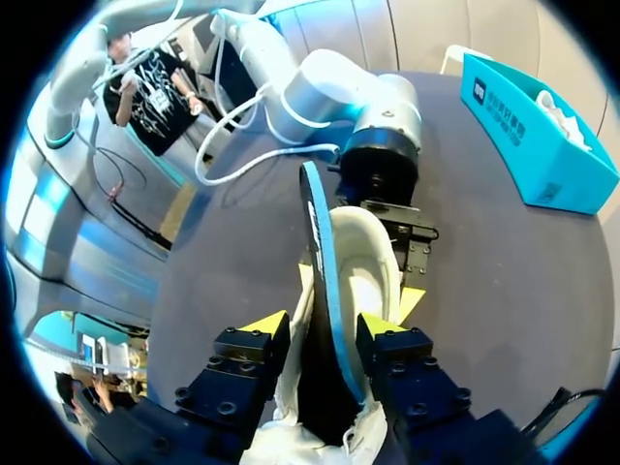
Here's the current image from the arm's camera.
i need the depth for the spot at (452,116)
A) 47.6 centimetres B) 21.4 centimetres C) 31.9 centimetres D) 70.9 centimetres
C
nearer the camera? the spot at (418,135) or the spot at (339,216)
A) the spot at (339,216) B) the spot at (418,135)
A
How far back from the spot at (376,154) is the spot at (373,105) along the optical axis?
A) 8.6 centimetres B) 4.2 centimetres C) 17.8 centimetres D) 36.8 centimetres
A
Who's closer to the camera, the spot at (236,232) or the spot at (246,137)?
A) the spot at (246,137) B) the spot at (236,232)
B
